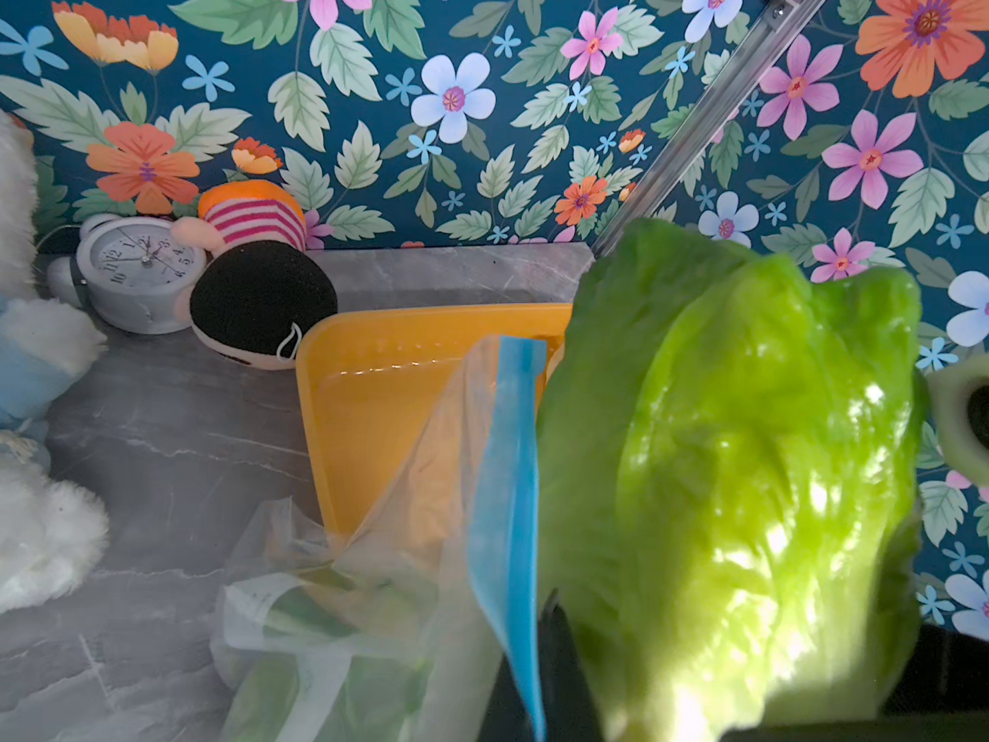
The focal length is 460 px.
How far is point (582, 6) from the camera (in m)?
0.443
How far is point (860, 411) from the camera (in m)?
0.101
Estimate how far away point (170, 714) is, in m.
0.291
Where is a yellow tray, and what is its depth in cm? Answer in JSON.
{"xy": [375, 364], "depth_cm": 45.9}
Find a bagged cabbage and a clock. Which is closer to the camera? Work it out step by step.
Bagged cabbage: pixel (732, 410), depth ≈ 9.1 cm
Clock: pixel (128, 273), depth ≈ 35.6 cm
Compare the depths: 9.1 < 35.6
Answer: bagged cabbage
